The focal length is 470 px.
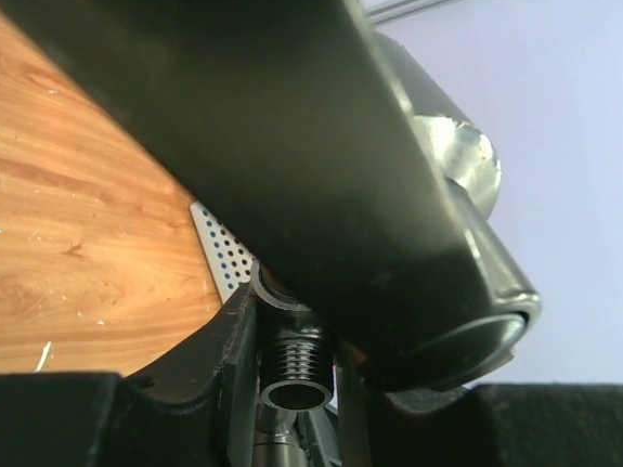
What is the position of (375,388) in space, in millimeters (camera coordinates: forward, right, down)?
(77, 10, 26)

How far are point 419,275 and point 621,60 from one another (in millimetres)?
960

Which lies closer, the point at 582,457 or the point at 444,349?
the point at 582,457

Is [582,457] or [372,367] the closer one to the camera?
[582,457]

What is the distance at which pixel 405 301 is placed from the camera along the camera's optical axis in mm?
72

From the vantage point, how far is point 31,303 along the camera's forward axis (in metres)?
0.36

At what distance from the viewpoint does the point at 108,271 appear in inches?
17.69

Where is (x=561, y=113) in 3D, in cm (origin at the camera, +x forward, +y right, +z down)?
(83.7, 44.3, -21.3)

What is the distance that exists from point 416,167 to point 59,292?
405 millimetres

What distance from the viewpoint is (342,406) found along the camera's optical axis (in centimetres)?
11.7

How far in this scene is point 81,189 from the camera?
17.20 inches

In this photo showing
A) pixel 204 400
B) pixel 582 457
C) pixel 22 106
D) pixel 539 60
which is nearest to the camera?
pixel 582 457

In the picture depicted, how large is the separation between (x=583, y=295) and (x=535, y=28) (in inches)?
19.32

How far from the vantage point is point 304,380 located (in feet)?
0.37

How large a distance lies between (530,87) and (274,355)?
0.90m

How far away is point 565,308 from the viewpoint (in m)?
0.79

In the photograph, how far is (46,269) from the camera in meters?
0.38

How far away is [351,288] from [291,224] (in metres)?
0.01

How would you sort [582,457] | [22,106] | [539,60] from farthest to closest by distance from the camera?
[539,60], [22,106], [582,457]

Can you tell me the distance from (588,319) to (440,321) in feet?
2.76

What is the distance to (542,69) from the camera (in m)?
0.86

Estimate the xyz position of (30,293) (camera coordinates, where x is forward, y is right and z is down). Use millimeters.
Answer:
(364, -224, 48)

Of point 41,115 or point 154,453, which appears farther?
point 41,115
